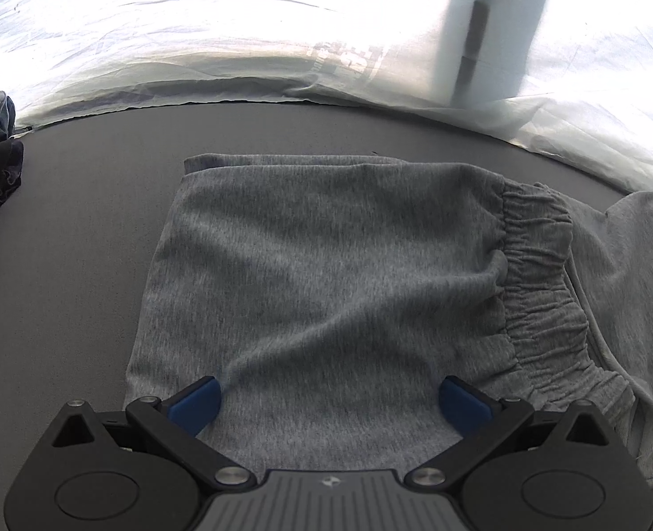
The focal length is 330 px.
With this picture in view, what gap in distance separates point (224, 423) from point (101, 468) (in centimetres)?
8.8

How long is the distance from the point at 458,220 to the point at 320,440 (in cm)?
13.7

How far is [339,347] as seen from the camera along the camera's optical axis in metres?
0.146

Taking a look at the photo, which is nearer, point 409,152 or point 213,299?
point 213,299

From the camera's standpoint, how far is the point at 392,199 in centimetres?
19.4

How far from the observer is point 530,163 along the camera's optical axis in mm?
283

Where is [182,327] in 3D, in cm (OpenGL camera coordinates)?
(-7.4, -3.0, -15.8)

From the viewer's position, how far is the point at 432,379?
0.142 m

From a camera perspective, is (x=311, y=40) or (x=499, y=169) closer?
(x=499, y=169)

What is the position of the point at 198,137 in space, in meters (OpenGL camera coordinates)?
(-0.124, 0.128, -0.292)

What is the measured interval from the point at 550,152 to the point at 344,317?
12.47 inches

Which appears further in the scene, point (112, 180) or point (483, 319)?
point (112, 180)

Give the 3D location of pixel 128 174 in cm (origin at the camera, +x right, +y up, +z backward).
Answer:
(-18.4, 9.0, -26.3)

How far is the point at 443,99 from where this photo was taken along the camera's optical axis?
0.301 metres

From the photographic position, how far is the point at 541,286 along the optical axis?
0.503ft

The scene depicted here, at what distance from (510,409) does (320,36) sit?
0.369m

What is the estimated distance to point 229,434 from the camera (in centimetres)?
13.0

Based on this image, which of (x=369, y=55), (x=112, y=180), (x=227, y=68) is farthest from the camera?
(x=227, y=68)

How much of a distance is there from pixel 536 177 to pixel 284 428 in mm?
307

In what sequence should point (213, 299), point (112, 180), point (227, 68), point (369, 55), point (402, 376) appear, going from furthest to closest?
point (227, 68)
point (369, 55)
point (112, 180)
point (213, 299)
point (402, 376)

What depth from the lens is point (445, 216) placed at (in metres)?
0.181

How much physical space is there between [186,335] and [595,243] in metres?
0.285

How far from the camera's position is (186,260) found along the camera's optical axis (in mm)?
175
